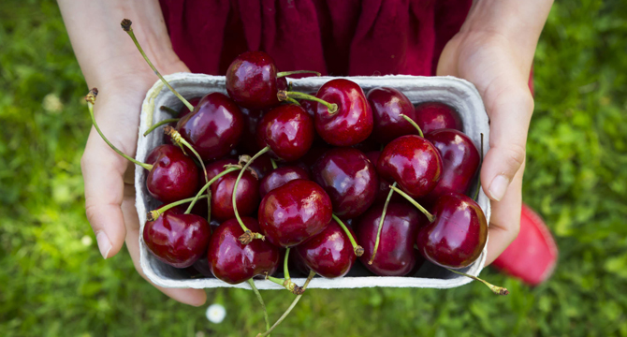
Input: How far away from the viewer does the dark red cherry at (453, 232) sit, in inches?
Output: 8.0 inches
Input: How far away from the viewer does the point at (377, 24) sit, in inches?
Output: 10.0 inches
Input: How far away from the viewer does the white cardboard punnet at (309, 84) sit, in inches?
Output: 9.1 inches
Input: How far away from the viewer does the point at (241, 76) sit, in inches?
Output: 8.3 inches
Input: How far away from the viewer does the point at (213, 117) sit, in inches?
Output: 8.4 inches
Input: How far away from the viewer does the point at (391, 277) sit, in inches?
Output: 8.4 inches
